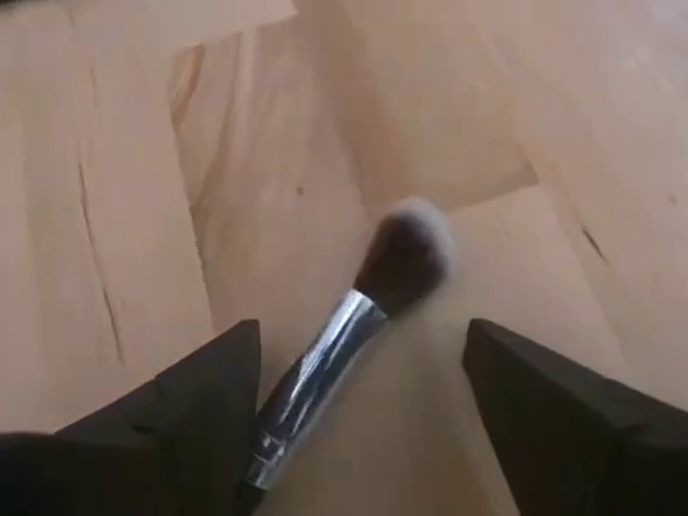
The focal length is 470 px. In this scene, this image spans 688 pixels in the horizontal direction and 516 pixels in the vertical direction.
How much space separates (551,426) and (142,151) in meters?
0.119

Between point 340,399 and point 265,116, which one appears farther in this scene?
point 265,116

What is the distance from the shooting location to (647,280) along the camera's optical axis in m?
0.111

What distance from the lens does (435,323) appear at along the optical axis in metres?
0.110

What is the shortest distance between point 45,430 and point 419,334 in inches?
3.60

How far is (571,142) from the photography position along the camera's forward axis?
0.123m

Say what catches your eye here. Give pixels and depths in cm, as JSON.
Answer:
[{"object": "fluffy-headed makeup brush", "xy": [364, 310], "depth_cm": 10.6}]

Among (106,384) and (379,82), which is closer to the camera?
(106,384)

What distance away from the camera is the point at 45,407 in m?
0.108

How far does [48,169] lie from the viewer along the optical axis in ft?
0.419

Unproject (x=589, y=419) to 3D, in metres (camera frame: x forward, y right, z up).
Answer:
(0.068, 0.035, -0.023)

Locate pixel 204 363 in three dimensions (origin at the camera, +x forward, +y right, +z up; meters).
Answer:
(0.078, -0.024, -0.018)

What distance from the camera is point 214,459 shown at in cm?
7.2

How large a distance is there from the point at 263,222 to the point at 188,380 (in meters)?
0.056

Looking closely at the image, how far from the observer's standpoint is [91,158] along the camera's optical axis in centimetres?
12.8

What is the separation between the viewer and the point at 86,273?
118mm

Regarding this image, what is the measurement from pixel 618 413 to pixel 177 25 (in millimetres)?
150
